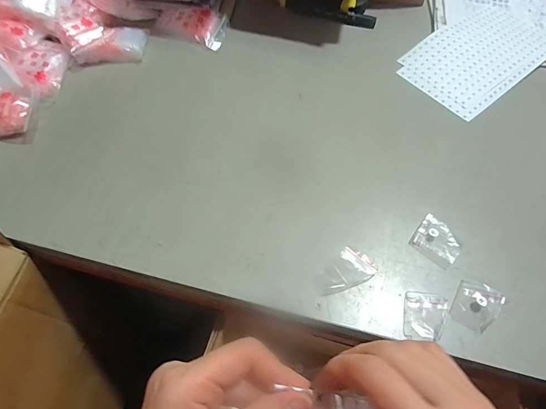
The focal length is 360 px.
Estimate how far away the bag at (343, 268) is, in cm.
34.0
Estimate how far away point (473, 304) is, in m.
0.327
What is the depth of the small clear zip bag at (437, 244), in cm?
36.1
